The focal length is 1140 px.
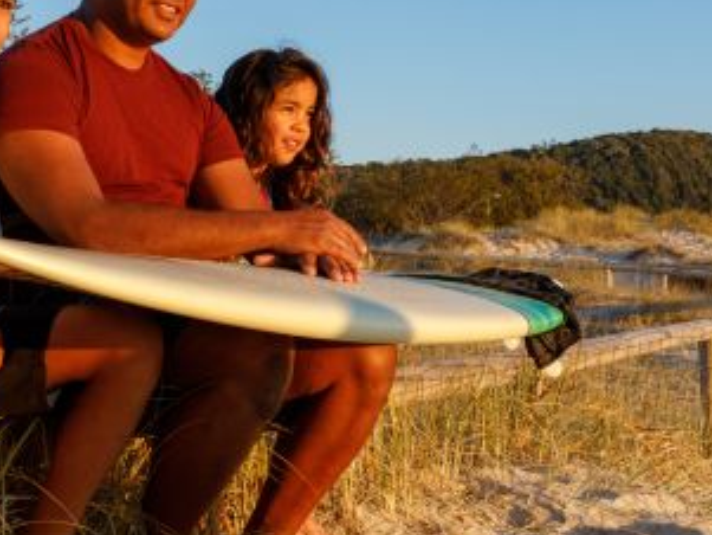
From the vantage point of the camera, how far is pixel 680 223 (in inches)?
836

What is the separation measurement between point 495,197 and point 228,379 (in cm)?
1919

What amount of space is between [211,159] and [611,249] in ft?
54.2

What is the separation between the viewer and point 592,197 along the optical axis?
38965 mm

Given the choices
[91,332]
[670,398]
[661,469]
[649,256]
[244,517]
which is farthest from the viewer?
[649,256]

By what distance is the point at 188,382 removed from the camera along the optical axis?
234 cm

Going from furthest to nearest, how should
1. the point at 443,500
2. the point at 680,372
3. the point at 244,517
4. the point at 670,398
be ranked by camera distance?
the point at 680,372, the point at 670,398, the point at 443,500, the point at 244,517

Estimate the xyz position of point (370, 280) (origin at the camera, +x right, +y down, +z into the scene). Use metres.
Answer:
(0.04, 0.03, 2.80)

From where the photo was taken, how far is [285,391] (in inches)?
92.7

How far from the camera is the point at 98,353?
2085 mm

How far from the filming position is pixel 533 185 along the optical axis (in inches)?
898

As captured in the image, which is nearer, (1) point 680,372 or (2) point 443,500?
(2) point 443,500

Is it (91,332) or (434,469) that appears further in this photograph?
(434,469)

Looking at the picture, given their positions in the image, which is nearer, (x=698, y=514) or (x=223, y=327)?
(x=223, y=327)

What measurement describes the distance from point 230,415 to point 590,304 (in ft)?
35.9

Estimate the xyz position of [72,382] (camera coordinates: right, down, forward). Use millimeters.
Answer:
(-525, 210, 2156)

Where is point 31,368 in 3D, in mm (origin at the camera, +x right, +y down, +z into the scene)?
(-580, 177, 2084)

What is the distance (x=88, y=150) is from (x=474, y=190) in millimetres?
19113

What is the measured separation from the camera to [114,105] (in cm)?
242

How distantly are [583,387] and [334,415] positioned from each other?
8.94ft

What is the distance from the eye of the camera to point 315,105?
3.21m

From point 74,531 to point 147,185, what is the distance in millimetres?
719

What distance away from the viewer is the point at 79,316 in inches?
81.1
